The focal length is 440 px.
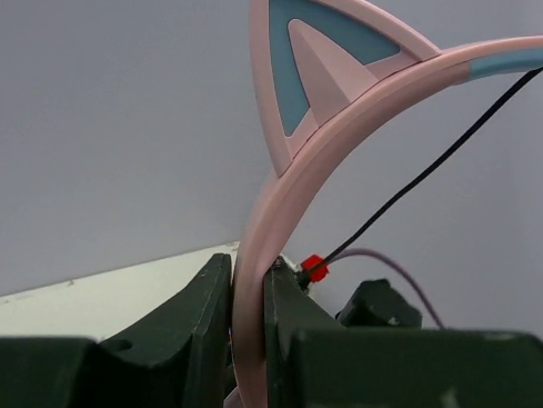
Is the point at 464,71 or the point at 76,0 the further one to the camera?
the point at 76,0

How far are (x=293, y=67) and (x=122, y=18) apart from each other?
22.61 inches

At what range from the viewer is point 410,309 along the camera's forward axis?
1.355 ft

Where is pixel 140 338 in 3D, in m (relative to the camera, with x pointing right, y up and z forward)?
(-0.024, -0.025, 0.078)

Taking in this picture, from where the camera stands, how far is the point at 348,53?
0.364 feet

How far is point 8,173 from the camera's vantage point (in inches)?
24.24

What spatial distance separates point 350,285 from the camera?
967mm

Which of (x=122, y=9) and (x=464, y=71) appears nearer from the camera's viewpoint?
(x=464, y=71)

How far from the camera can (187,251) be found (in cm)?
98.6

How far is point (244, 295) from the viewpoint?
0.403 feet

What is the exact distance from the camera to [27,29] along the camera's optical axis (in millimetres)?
531

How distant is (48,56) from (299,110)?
1.859ft

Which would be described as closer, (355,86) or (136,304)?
(355,86)

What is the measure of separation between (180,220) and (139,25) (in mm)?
412

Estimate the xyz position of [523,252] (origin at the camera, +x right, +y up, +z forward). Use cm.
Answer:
(40.7, -7.9, 70.1)

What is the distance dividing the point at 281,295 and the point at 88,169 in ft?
2.20

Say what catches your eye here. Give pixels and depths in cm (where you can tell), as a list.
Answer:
- thin black cable (428, 171)
- cat ear (314, 55): 11.1 cm
- pink headband (289, 210): 11.9 cm

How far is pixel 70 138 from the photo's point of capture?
647 millimetres
